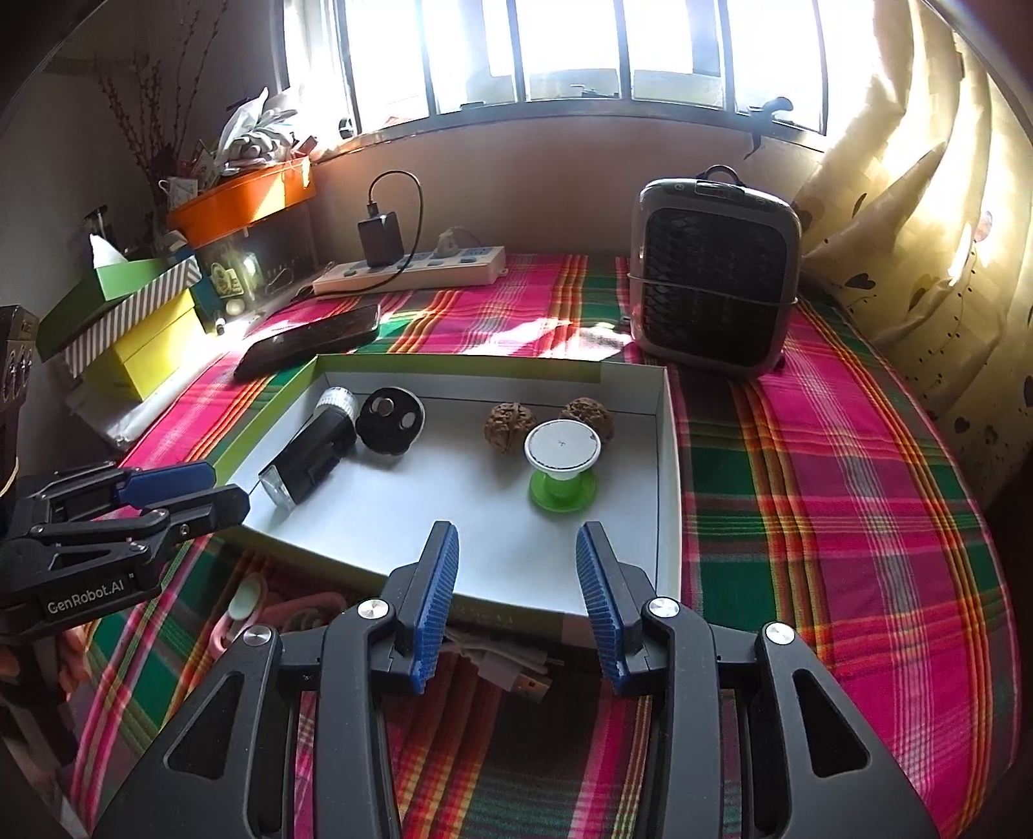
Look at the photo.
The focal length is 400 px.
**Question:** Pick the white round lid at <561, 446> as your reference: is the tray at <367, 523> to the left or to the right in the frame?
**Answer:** Left

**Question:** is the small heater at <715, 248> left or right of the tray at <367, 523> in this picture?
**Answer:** Right

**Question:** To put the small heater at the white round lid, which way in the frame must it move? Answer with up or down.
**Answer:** Down

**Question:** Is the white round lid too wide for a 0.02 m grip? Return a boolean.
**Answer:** True

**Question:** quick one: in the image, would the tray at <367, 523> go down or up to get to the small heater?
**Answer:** Up

